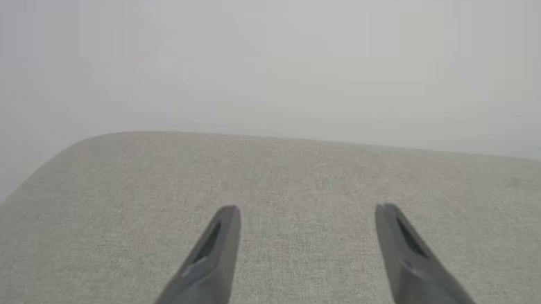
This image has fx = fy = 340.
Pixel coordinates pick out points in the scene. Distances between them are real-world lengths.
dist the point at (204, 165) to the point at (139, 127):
28.3 cm
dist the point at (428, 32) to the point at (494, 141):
27.7 cm
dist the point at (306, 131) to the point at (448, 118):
27.1 cm
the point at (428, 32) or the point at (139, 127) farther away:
the point at (139, 127)
